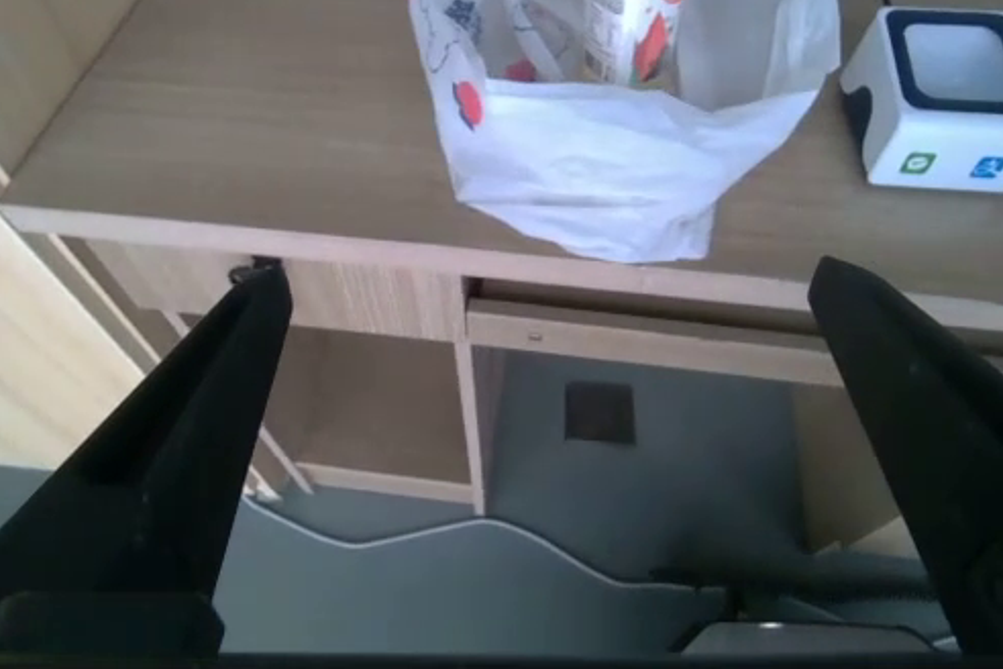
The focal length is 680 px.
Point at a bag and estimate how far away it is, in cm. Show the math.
Location: (600, 166)
Opposite edges: (433, 98), (814, 98)
Apparent size = 814 − 433 = 381 px
Real size ≈ 22.9 cm
Distance from the camera = focal length × real size / apparent size = 680 × 22.9 / 381 = 40.9 cm
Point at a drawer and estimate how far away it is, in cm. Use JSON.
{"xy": [400, 302], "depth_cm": 52.4}
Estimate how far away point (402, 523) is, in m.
1.05
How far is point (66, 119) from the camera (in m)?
0.51
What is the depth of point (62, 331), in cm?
62.7
